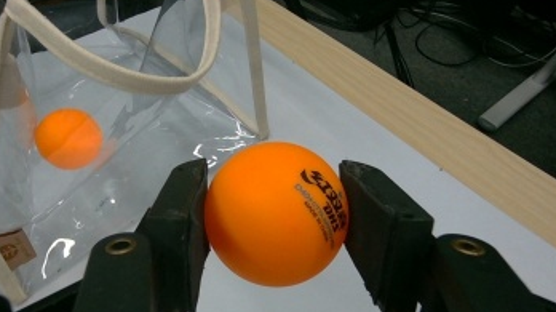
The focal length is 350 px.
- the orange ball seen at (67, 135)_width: 0.037 metres
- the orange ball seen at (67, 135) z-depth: 0.213 metres
